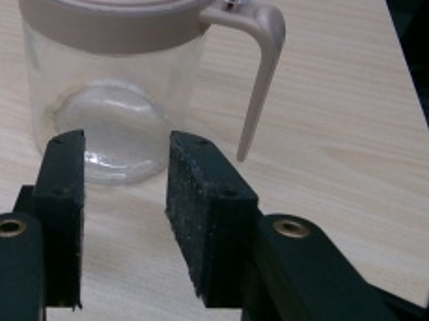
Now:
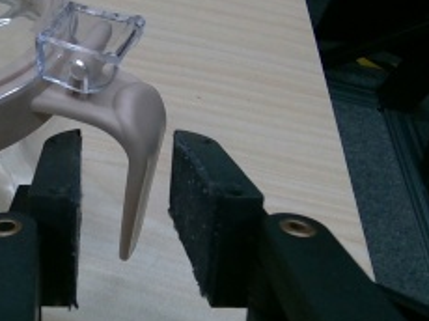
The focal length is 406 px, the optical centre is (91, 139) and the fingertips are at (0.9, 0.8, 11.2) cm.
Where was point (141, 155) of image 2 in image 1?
[272, 48]
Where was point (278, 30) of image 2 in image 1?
[359, 22]
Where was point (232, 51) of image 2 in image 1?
[315, 37]
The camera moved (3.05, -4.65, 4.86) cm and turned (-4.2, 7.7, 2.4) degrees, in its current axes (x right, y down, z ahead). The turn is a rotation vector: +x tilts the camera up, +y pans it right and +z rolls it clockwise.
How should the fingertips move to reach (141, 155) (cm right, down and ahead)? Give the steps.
Same point in image 1: (272, 48)
Lens distortion: small
Without the rotation = (272, 48) rotated by (4.2, -7.7, -2.4) degrees = (208, 15)
Shift in y = 15 − 155 = -140 px
Pixels from centre = 15 − 139 = -124 px
Depth = (focal length × move down − pixels from centre × move ahead) / shift = (406 × (-4.65) − (-124) × 4.86) / (-140) = (-1887.9 − (-602.64)) / (-140) = -1285.26 / (-140) = 9.2 cm
Right of the camera = (x − centre x) × depth / focal length = (141 − 91) × 9.2 / 406 = 1.1 cm
Down from the camera = (y − centre y) × depth / focal length = (155 − 139) × 9.2 / 406 = 0.4 cm
From the fingertips = (right, down, depth) − fingertips = (1.1, 0.4, 9.2) − (0.9, 0.8, 11.2) = (0.2, -0.4, -2.0) cm
Would the fingertips close on that exact spot? maybe
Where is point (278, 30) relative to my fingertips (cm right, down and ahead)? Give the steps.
Same point in image 1: (359, 22)
Lens distortion: small
Without the rotation = (359, 22) rotated by (4.2, -7.7, -2.4) degrees = (287, -11)
Shift in y = -11 − 30 = -41 px
Pixels from centre = -11 − 139 = -150 px
Depth = (focal length × move down − pixels from centre × move ahead) / shift = (406 × (-4.65) − (-150) × 4.86) / (-41) = (-1887.9 − (-729)) / (-41) = -1158.9 / (-41) = 28.3 cm
Right of the camera = (x − centre x) × depth / focal length = (278 − 91) × 28.3 / 406 = 13.0 cm
Down from the camera = (y − centre y) × depth / focal length = (30 − 139) × 28.3 / 406 = -7.6 cm
From the fingertips = (right, down, depth) − fingertips = (13.0, -7.6, 28.3) − (0.9, 0.8, 11.2) = (12.1, -8.4, 17.1) cm
Would the fingertips close on that exact spot? no
